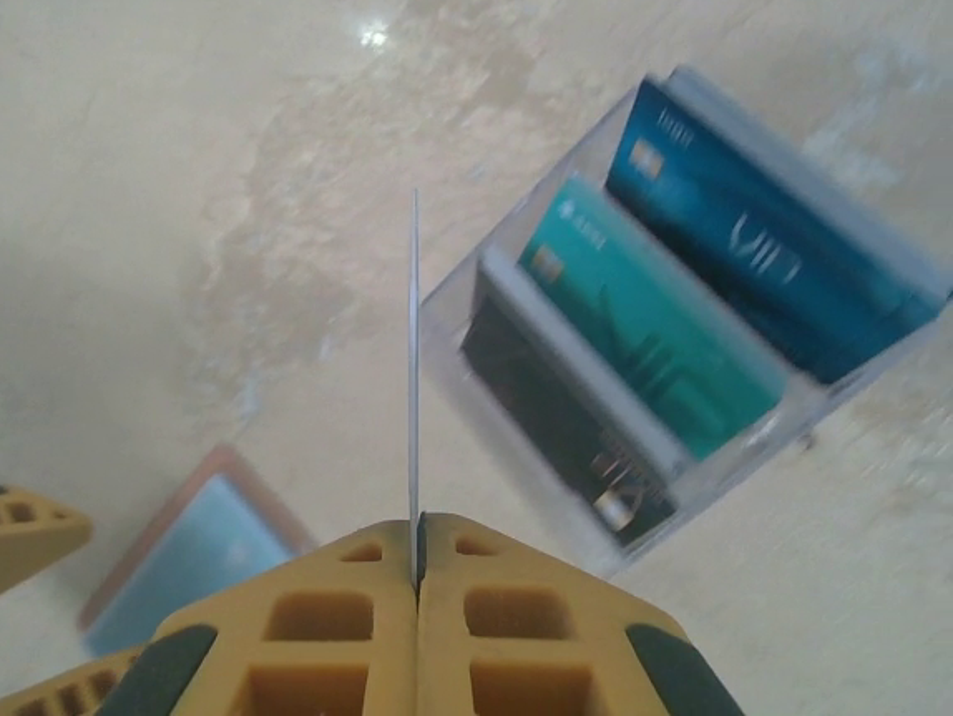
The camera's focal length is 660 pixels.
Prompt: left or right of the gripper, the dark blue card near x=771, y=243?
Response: right

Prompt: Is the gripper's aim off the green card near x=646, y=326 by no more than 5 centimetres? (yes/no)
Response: no

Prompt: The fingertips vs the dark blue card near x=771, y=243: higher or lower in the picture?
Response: lower

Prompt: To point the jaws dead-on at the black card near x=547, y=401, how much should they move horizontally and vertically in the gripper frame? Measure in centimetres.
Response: 3.8 centimetres right, then 4.3 centimetres down

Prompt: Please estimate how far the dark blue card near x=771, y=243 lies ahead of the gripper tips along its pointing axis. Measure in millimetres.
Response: approx. 96 millimetres

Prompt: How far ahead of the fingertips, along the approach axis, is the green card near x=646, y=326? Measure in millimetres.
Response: approx. 101 millimetres

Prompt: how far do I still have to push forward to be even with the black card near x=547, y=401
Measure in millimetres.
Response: approx. 100 millimetres

